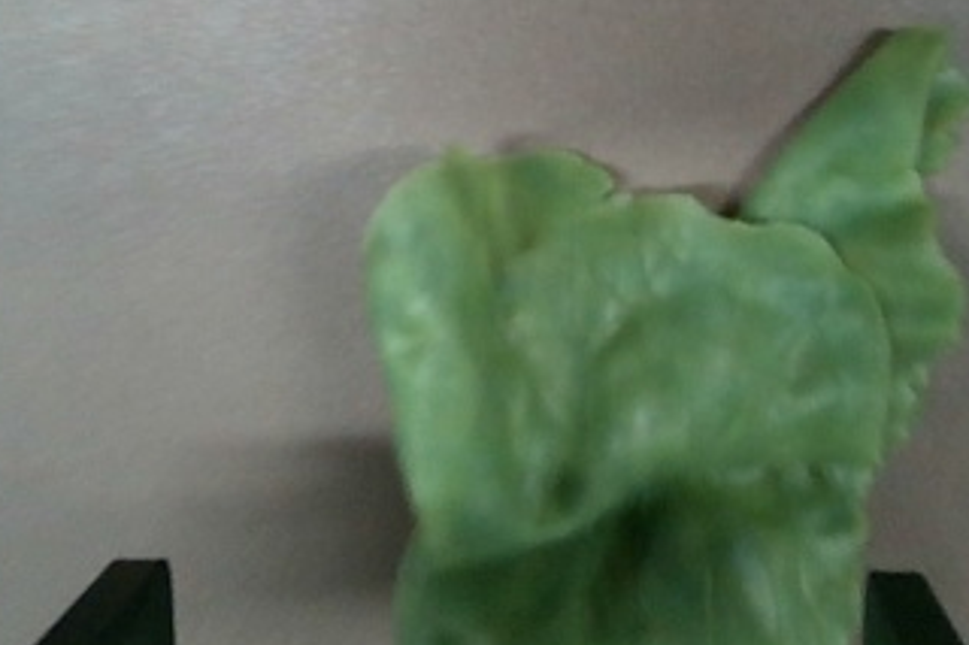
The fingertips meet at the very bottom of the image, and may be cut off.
If the end effector should aim straight at the lettuce at (x=631, y=443), what in-plane move is needed? Roughly is fine. Spell it out.

Right: two centimetres, up: three centimetres

